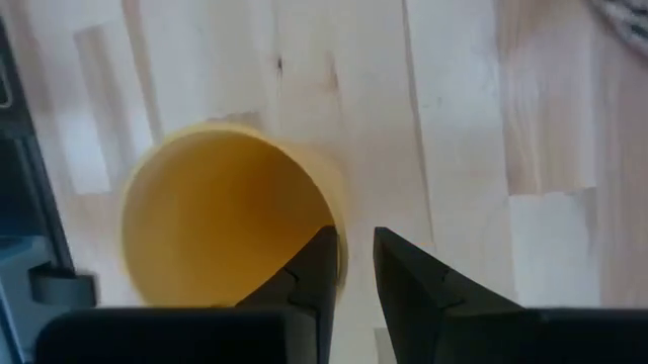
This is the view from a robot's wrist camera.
Please tell me the depth of pixel 408,86 as seen from the camera. I need it in metres. Leave out the unit.
0.188
From the camera, how far is pixel 487,141 in metres? Leave out the unit.
0.183
How far from the camera would you say pixel 467,263 is in metres? Leave out the unit.
0.196
Judge whether pixel 544,295 lies more than 0.1 metres away from the camera.
yes
Tell me the distance from the viewpoint to pixel 190,67. I need it in metres. Leave out the unit.
0.214
0.1 metres: is pixel 380,126 farther than that from the camera?
yes
Checking: how far is pixel 624,118 from my camera right now in metres? Leave out the unit.
0.168
